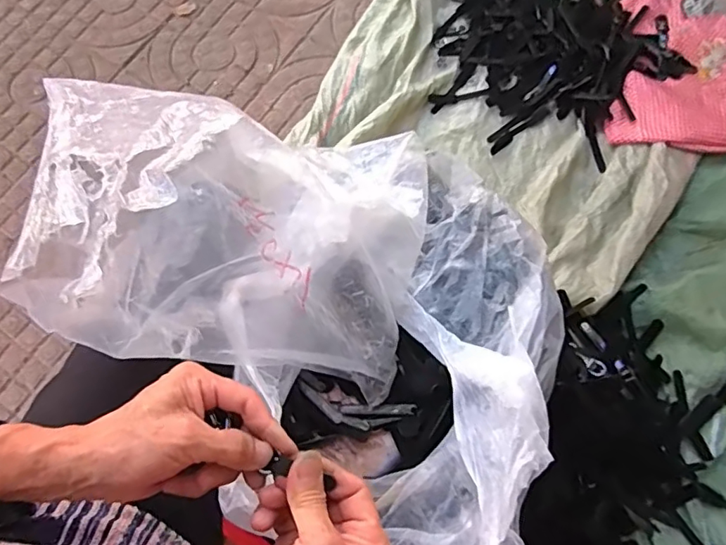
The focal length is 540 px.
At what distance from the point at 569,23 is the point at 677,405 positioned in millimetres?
678

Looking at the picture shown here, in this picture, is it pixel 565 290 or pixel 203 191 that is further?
pixel 565 290

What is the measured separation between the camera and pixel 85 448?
0.912ft

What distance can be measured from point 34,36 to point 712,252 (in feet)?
4.23

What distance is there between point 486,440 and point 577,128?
709 millimetres

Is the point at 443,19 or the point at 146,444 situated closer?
the point at 146,444

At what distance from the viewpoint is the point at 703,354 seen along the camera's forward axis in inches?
32.51

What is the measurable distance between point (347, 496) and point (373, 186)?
29.0cm

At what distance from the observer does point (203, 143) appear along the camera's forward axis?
382 mm

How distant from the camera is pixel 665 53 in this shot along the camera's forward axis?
1.04 metres

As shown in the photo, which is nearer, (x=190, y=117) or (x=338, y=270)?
(x=190, y=117)

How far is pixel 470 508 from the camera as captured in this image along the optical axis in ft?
1.44

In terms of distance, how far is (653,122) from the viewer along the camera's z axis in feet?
3.18

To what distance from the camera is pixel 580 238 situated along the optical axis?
85.8 cm

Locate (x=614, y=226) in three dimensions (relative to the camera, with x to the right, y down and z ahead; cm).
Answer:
(38.2, -6.9, 88.6)

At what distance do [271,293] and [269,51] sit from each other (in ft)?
2.28

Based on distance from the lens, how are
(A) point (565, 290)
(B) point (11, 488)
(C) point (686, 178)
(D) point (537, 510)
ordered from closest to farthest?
(B) point (11, 488), (D) point (537, 510), (A) point (565, 290), (C) point (686, 178)

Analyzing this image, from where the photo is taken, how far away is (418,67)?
1.00 meters

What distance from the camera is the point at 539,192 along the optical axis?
90.1 cm

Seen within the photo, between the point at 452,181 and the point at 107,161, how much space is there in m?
0.36

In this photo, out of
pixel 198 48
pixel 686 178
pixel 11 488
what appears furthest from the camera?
pixel 198 48

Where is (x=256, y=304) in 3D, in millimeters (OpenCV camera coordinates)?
(-103, 31, 505)

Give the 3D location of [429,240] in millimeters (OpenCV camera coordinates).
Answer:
(63, -30, 546)
